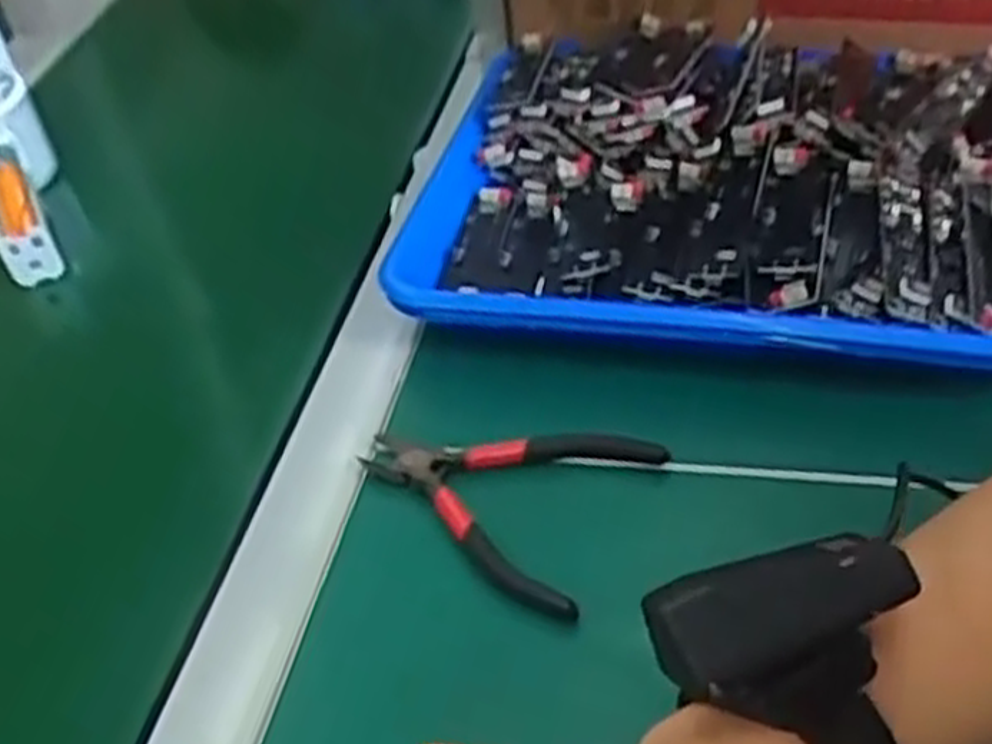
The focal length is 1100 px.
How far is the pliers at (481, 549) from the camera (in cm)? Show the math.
Edges: (358, 458), (671, 458)
Physical size across the view ≈ 12.7 cm
Apparent size = 671 − 358 = 313 px
Depth = focal length × physical size ÷ apparent size = 1100 × 12.7 ÷ 313 = 44.6 cm
